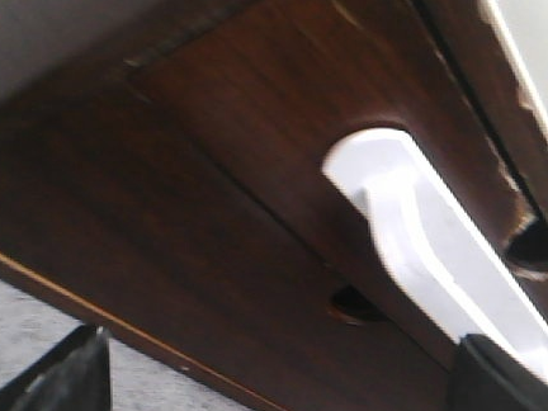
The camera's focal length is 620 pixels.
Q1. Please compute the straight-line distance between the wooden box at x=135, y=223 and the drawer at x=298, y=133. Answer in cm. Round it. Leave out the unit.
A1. 8

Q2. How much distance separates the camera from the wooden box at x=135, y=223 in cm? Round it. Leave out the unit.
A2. 23

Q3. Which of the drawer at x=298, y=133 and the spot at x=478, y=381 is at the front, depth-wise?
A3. spot at x=478, y=381

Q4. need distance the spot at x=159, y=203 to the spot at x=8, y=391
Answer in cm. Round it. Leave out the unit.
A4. 14

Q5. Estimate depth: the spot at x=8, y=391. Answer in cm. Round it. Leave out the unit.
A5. 9

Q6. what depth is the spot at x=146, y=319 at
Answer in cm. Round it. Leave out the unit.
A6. 29

